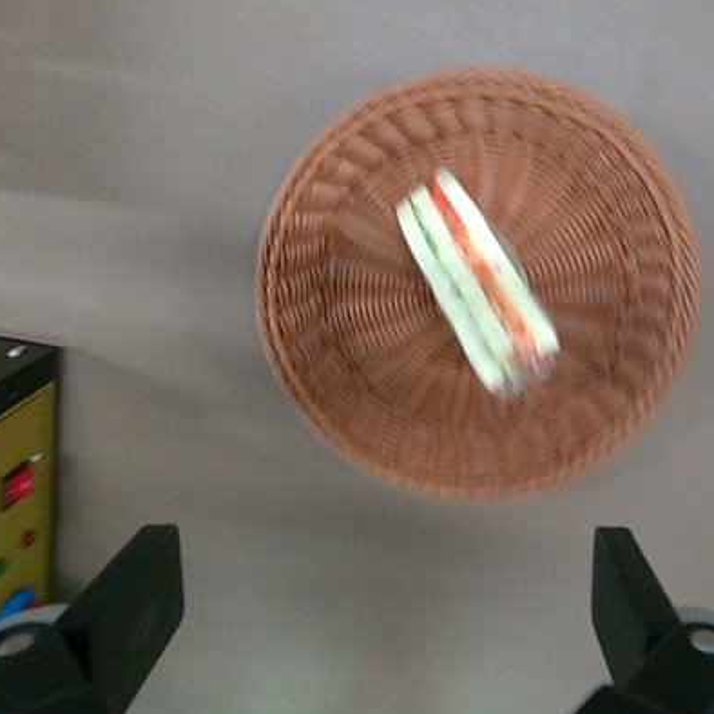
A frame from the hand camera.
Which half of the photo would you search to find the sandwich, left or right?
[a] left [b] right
b
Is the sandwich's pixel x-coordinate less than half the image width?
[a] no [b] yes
a
